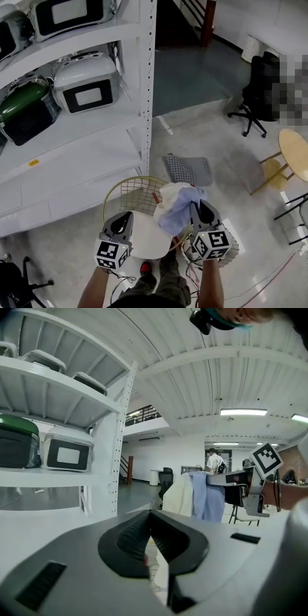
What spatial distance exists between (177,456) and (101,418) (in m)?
3.837

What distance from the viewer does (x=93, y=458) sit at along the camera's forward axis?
1.764 ft

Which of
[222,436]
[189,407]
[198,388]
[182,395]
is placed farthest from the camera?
[222,436]

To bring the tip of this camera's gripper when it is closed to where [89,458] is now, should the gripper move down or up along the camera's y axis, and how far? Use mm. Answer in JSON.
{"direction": "up", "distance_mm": 82}

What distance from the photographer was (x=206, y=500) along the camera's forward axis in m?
0.202

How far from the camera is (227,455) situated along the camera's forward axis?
15.686ft

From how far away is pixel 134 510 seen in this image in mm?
1515

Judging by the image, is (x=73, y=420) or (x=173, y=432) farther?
(x=173, y=432)

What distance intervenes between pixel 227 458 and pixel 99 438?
638.8 cm

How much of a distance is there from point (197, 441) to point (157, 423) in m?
1.925

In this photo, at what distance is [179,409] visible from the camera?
251.6cm

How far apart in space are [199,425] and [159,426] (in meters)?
1.558

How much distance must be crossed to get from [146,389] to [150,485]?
3.603 metres

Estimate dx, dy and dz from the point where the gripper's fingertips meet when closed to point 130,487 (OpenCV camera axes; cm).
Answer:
(-86.5, 90.6, 314.2)

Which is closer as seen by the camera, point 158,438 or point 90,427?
point 90,427

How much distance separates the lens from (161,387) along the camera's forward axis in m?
1.739

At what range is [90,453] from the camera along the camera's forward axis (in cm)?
48.3

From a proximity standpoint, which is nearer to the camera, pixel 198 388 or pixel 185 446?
pixel 198 388

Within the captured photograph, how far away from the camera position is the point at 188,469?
382.1 centimetres

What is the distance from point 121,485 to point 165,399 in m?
3.331

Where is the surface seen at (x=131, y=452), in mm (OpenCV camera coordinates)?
(-1347, -616, 5459)

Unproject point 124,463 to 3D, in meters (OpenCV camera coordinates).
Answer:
(-1.441, 0.103, 4.341)

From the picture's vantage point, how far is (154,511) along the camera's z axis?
0.102 m

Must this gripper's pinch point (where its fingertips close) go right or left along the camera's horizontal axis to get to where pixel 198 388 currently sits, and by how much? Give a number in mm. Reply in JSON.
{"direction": "right", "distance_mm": 1004}

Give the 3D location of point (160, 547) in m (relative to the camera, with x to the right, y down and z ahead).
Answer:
(0.009, 0.094, 0.078)

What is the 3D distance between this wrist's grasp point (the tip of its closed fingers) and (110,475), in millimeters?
413

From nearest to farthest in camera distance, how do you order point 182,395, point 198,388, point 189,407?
point 198,388 → point 182,395 → point 189,407
